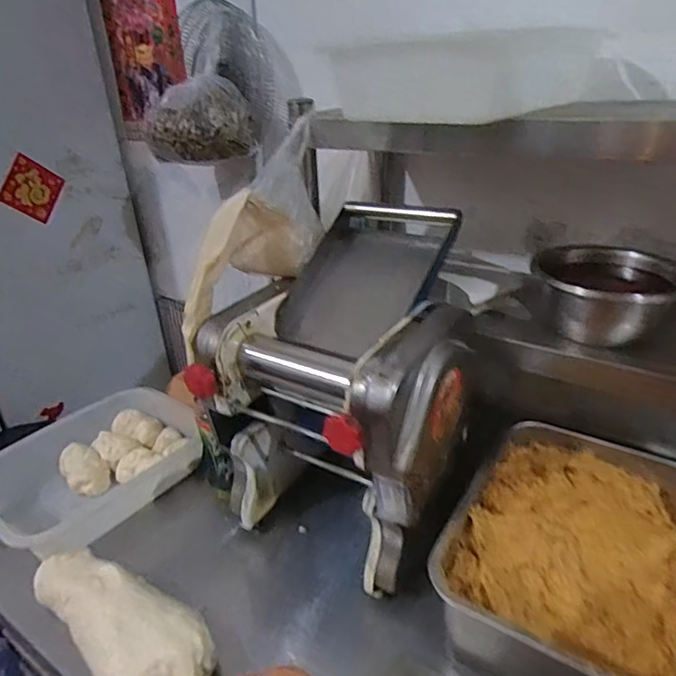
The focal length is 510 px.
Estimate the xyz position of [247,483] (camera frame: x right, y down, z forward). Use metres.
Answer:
(-0.137, 0.218, 0.772)

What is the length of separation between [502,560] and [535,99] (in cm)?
54.6

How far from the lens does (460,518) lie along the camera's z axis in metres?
0.627

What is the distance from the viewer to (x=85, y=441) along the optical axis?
0.999 meters

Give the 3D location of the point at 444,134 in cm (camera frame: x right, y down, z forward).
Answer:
(17.2, -33.0, 83.2)

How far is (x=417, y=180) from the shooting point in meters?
0.973

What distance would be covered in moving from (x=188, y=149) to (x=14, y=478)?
0.696m

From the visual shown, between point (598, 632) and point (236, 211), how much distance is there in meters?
0.660

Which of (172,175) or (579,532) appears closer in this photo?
(579,532)

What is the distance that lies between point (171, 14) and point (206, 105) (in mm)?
368

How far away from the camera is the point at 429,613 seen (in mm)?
762

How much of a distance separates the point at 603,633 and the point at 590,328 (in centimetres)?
36.5

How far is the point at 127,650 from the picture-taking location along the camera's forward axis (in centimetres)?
60.0

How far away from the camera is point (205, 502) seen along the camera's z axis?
2.855ft

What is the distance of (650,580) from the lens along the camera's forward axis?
57.4 cm

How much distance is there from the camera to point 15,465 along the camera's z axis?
0.875 meters

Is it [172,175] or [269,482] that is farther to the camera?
[172,175]

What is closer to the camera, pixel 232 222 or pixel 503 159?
pixel 232 222

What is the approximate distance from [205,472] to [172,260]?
852mm

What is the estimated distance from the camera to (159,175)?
4.651ft

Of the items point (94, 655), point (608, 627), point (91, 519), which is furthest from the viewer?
point (91, 519)

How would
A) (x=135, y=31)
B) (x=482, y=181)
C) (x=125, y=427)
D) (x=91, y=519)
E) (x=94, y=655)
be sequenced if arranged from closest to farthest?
(x=94, y=655) → (x=91, y=519) → (x=482, y=181) → (x=125, y=427) → (x=135, y=31)

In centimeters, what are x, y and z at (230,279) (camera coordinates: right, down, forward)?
(-19.4, -10.6, 93.3)
